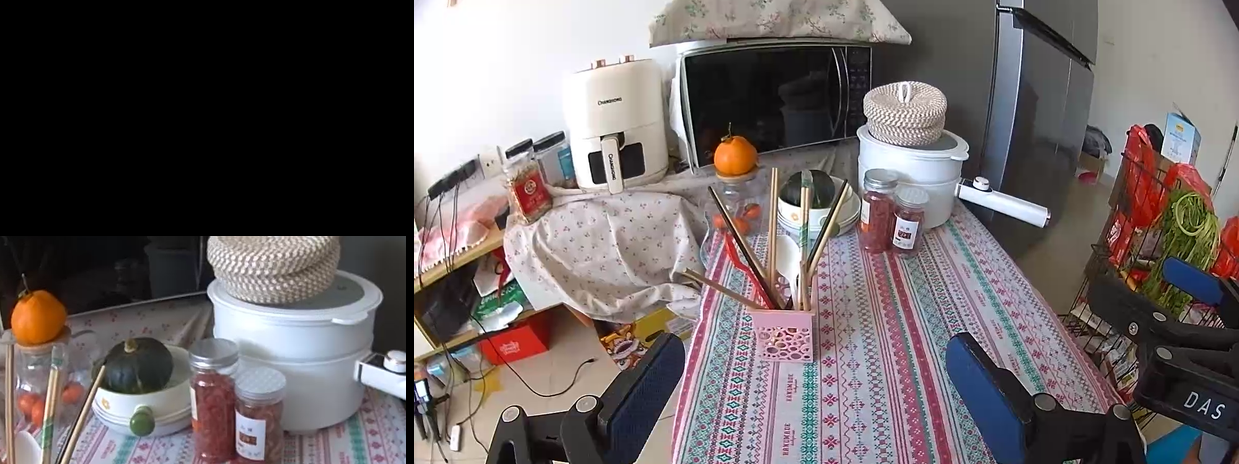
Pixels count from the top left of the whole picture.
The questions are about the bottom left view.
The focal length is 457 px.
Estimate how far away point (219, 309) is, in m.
0.575
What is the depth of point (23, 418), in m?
0.644
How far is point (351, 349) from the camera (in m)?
0.571
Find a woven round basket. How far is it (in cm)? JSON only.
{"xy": [274, 254], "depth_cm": 49.1}
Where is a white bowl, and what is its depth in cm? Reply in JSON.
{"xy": [147, 409], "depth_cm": 57.0}
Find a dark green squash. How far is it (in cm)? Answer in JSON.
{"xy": [138, 365], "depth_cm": 59.4}
